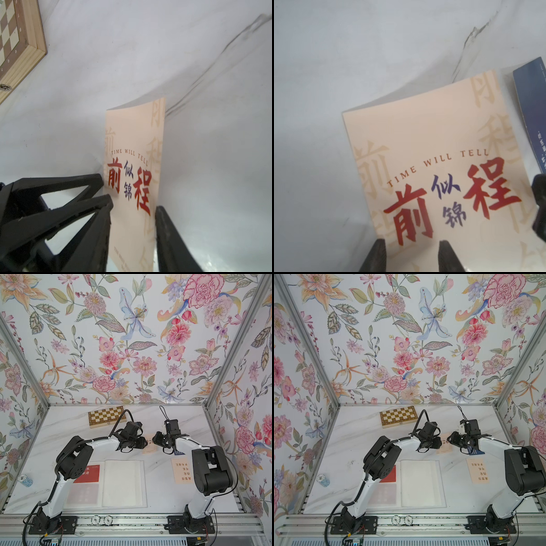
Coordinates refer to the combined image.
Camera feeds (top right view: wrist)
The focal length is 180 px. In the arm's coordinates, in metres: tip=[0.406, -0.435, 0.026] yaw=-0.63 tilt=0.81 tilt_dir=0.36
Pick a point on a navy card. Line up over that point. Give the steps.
Navy card: at (545, 116)
Where the gripper would land: (412, 248)
Gap right in the picture ≈ 0.181 m
Gap up in the picture ≈ 0.108 m
Picture right, in the arm's axes = (cos(yaw), sin(yaw)) = (cos(-0.63), sin(-0.63)) = (0.808, -0.589)
Picture up, in the arm's axes = (-sin(yaw), cos(yaw)) = (0.589, 0.808)
Move = gap right × picture right + gap up × picture up = 0.181 × (0.808, -0.589) + 0.108 × (0.589, 0.808) = (0.210, -0.019) m
Goal = tip + move = (0.406, -0.435) + (0.210, -0.019) = (0.616, -0.454) m
Distance to move = √(0.210² + (-0.019)²) = 0.211 m
Lined up before moving (within 0.02 m)? 0.211 ≥ 0.02, so no
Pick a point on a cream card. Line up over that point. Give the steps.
Cream card: at (450, 190)
Where the gripper would land: (412, 248)
Gap right in the picture ≈ 0.018 m
Gap up in the picture ≈ 0.031 m
Picture right, in the arm's axes = (cos(yaw), sin(yaw)) = (cos(-0.63), sin(-0.63)) = (0.808, -0.589)
Picture up, in the arm's axes = (-sin(yaw), cos(yaw)) = (0.589, 0.808)
Move = gap right × picture right + gap up × picture up = 0.018 × (0.808, -0.589) + 0.031 × (0.589, 0.808) = (0.033, 0.014) m
Goal = tip + move = (0.406, -0.435) + (0.033, 0.014) = (0.439, -0.421) m
Distance to move = √(0.033² + 0.014²) = 0.036 m
Lined up before moving (within 0.02 m)? 0.036 ≥ 0.02, so no
